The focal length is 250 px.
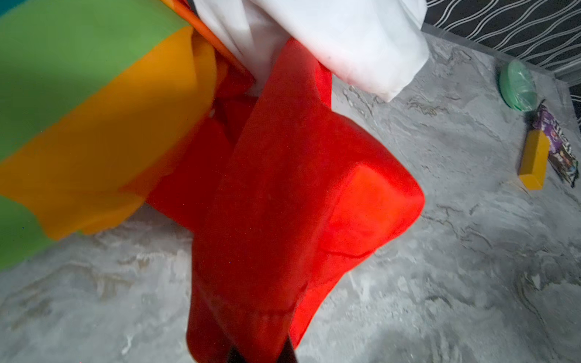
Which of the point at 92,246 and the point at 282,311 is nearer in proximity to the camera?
the point at 282,311

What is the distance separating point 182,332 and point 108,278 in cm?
5.3

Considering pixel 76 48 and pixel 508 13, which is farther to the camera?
pixel 508 13

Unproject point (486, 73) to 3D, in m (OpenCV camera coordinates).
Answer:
(0.288, -0.150, 0.396)

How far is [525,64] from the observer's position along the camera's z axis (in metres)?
0.501

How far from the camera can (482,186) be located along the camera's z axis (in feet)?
1.116

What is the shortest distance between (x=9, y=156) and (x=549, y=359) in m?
0.537

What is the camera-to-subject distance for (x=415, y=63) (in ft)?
0.524

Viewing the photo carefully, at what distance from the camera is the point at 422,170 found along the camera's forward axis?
0.286 meters

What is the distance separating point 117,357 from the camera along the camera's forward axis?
129 mm

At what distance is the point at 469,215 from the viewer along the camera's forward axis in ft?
1.034

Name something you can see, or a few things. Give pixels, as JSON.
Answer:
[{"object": "red jacket", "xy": [291, 204]}]

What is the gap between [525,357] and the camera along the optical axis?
322mm

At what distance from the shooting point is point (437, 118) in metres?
0.315

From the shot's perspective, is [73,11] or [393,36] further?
[393,36]

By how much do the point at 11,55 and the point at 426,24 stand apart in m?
0.449

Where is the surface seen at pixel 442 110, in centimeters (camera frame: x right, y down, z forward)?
(18.4, -8.2, 32.3)

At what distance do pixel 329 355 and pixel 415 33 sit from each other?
21.6cm
